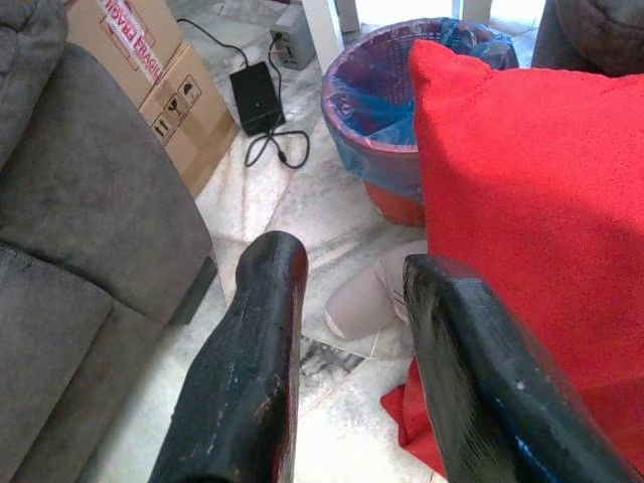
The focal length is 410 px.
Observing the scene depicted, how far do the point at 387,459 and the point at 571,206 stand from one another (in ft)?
1.665

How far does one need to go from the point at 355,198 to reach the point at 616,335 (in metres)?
0.605

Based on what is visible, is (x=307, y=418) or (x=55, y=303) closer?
(x=55, y=303)

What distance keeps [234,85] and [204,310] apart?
56.0 centimetres

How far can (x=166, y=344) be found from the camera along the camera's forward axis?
75.4cm

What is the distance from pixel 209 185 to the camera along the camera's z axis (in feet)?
2.991

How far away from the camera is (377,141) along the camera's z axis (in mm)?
538

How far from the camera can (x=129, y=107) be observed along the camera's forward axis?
512mm

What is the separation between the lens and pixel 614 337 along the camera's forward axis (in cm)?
23.4

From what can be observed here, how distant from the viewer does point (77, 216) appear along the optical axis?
0.485m

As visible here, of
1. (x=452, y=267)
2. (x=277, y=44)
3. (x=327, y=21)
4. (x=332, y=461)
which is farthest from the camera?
(x=277, y=44)

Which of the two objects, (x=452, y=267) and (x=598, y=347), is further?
(x=598, y=347)

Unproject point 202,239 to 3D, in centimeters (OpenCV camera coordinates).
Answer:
(-20.4, -0.3, 69.4)

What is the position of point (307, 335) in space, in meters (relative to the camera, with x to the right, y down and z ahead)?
(-0.028, 0.161, 0.706)

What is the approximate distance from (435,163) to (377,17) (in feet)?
3.120

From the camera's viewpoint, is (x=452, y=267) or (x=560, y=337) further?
(x=560, y=337)

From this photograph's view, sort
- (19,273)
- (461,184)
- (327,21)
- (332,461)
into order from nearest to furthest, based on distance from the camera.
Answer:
(461,184) → (19,273) → (332,461) → (327,21)

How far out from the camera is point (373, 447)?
0.603 m

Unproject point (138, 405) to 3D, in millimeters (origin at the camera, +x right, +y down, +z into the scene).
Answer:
(-323, 284, 714)

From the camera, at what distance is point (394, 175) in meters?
0.567

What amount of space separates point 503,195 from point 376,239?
53.4 centimetres

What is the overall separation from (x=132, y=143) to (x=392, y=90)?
41.5 centimetres

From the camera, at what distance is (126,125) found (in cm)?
50.9
